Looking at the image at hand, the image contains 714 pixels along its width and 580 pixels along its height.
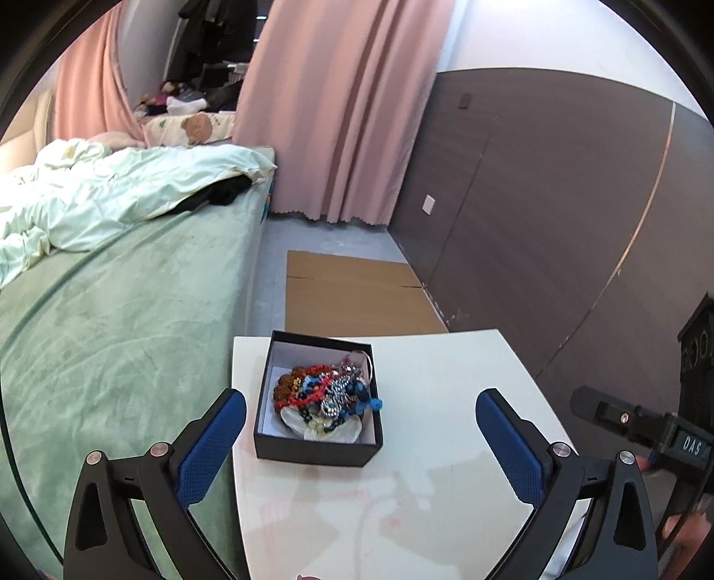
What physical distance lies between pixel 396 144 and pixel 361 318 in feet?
3.472

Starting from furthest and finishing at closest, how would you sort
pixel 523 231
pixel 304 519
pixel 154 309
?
pixel 523 231, pixel 154 309, pixel 304 519

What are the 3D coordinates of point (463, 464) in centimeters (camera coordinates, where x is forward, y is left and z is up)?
(25.9, -11.8, -17.4)

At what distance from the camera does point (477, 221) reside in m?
0.999

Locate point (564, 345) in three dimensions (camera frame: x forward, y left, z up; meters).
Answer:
(0.615, -0.581, -0.098)

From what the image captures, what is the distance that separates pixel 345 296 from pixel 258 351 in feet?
2.876

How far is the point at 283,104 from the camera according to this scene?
1134 mm

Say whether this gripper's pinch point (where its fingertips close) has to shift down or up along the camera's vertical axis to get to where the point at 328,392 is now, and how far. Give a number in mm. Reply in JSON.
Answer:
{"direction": "down", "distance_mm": 41}

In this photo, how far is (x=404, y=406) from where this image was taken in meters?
0.307

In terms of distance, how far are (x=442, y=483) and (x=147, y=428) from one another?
0.307 meters

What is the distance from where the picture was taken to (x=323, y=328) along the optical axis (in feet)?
3.292

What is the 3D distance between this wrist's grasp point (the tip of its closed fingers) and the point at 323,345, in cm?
15.6

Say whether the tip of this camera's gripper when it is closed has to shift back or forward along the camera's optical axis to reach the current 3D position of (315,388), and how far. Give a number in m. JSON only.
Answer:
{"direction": "forward", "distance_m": 0.109}

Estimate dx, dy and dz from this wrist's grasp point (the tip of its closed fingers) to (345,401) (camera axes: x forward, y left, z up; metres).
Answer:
(0.116, 0.012, -0.050)

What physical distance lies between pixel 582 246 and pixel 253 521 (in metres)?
0.880

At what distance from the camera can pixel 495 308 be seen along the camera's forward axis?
2.973ft

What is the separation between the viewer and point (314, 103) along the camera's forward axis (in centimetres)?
117.0

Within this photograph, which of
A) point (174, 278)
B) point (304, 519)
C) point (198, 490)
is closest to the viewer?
point (198, 490)

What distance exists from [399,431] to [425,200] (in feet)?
4.458

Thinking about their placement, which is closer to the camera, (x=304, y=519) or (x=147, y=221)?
(x=304, y=519)

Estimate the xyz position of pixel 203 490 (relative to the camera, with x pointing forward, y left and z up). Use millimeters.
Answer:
(63, 49, -57)

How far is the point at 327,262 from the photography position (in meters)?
1.355

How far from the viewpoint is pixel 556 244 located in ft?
2.129

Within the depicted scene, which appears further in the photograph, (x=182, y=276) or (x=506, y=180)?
(x=506, y=180)

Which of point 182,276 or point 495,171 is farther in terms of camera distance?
point 495,171

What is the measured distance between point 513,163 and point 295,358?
0.994 metres

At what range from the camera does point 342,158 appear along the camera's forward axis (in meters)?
1.372
